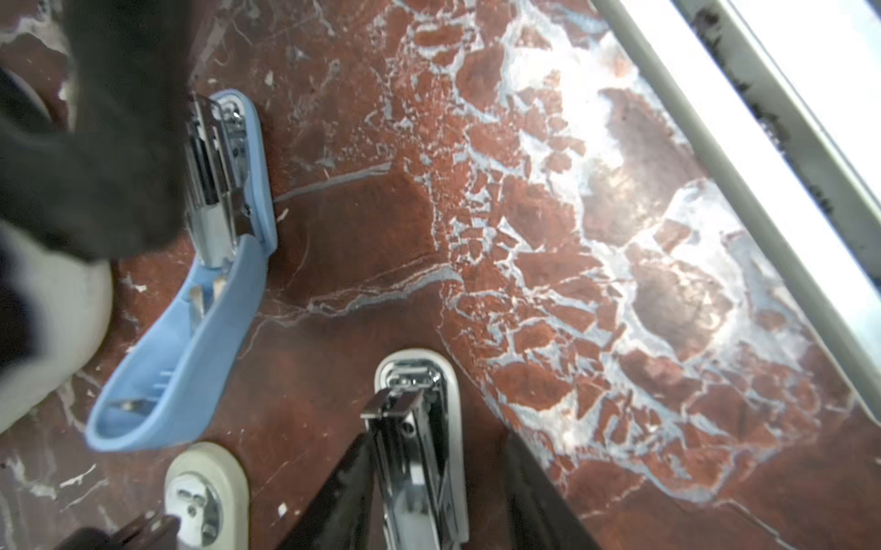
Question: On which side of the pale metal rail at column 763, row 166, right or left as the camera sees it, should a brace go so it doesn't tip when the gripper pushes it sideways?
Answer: right

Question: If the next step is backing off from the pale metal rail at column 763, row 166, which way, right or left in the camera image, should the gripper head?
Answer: left

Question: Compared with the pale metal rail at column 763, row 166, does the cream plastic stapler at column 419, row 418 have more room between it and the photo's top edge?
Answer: yes

